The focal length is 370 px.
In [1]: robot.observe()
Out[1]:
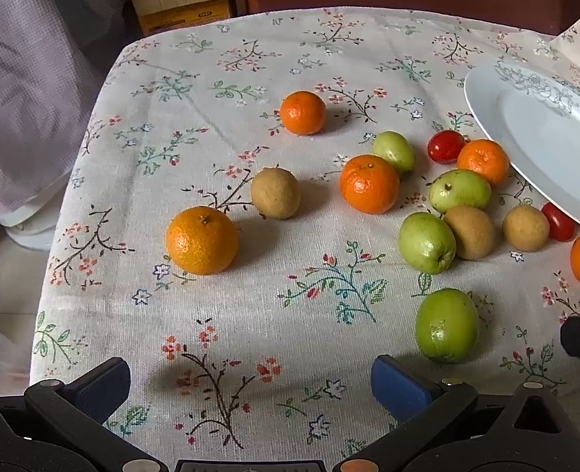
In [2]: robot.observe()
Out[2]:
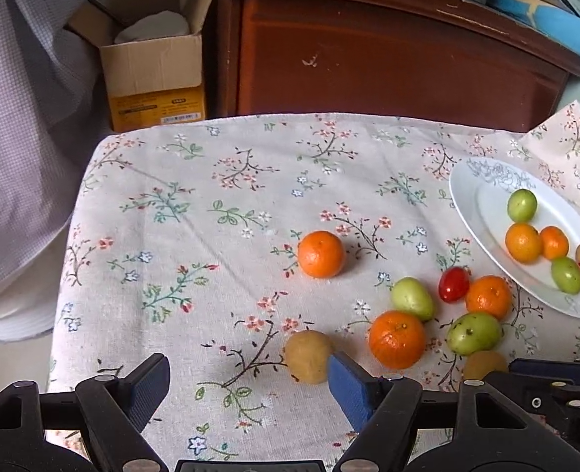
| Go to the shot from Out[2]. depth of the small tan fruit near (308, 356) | 17.4 centimetres |
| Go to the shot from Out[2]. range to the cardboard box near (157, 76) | 41.1 centimetres |
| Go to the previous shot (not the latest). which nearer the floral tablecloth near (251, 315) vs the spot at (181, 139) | the floral tablecloth near (251, 315) |
